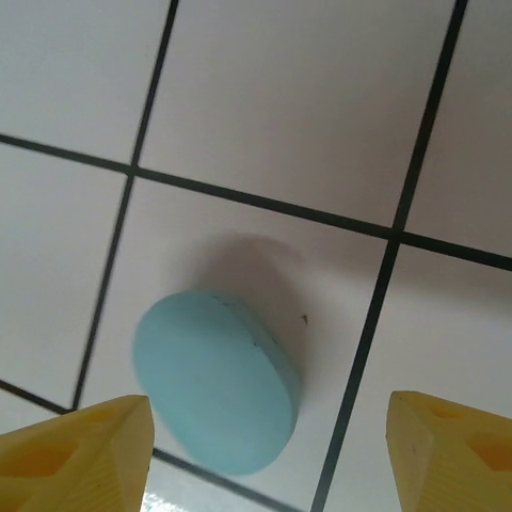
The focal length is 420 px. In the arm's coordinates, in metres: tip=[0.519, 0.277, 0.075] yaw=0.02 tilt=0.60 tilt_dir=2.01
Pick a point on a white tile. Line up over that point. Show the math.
White tile: at (289, 101)
Where the gripper would land: (300, 381)
Gap right in the picture: about -0.003 m
Gap up in the picture: about 0.093 m
Picture right, in the arm's axes = (cos(yaw), sin(yaw)) = (cos(0.02), sin(0.02)) = (1.000, 0.020)
Picture up, in the arm's axes = (-sin(yaw), cos(yaw)) = (-0.020, 1.000)
Move = gap right * picture right + gap up * picture up = -0.003 * (1.000, 0.020) + 0.093 * (-0.020, 1.000) = (-0.005, 0.093) m
Goal = tip + move = (0.519, 0.277) + (-0.005, 0.093) = (0.514, 0.370) m
Distance to move = sqrt((-0.005)^2 + 0.093^2) = 0.093 m
Lined up to begin with (within 0.02 m)? 0.093 >= 0.02, so no
